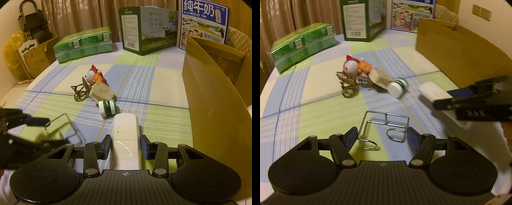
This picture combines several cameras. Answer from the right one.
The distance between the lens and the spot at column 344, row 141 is 10.1 cm.
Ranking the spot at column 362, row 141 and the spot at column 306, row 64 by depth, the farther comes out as the spot at column 306, row 64.
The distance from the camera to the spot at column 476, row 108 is 9.2 cm.
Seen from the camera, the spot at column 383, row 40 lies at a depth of 44.9 cm.
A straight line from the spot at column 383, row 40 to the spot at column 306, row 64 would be 31.9 cm long.
